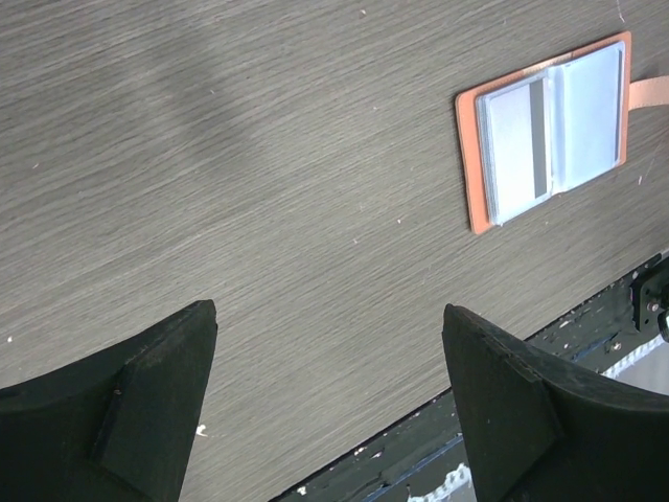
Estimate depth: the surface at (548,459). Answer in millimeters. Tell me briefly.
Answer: 75 mm.
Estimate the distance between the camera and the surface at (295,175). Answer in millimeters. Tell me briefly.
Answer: Close to 271 mm.
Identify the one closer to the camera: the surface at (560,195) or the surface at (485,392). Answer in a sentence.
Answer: I'd say the surface at (485,392).
